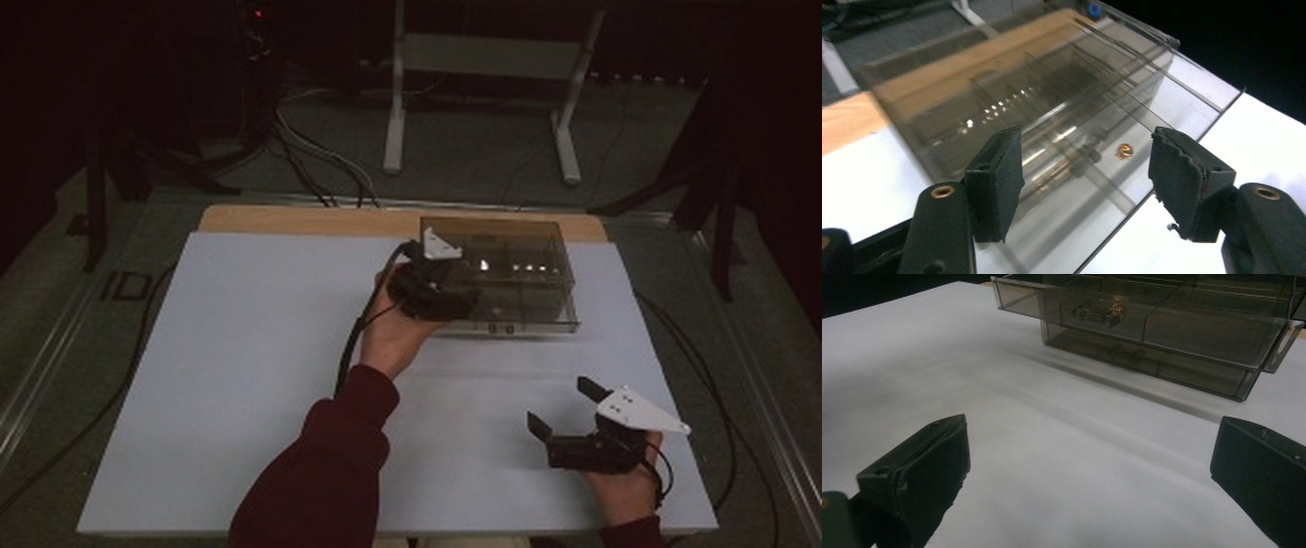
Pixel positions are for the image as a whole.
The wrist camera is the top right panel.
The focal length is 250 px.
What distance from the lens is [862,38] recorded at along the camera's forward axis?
4.625 feet

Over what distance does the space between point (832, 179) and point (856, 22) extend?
1.784 metres

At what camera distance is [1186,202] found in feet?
0.262

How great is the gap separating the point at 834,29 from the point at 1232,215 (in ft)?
6.683

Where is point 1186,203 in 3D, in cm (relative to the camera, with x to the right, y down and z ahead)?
(4.0, 2.2, 8.0)

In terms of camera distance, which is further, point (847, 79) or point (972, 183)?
point (847, 79)

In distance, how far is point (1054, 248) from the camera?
0.212m

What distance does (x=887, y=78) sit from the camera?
0.178m

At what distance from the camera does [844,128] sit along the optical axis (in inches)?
11.33

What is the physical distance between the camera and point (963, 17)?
1611 mm

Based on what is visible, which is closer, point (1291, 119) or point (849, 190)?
point (849, 190)

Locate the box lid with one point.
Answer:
(1050, 114)

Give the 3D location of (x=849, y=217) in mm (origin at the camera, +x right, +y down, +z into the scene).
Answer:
(-185, 69, 213)

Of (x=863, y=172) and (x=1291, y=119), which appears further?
(x=1291, y=119)

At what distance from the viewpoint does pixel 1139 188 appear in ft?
0.829

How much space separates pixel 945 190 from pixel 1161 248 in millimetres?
209

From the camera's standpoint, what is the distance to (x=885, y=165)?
0.800 feet

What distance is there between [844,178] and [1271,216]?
31.1 cm
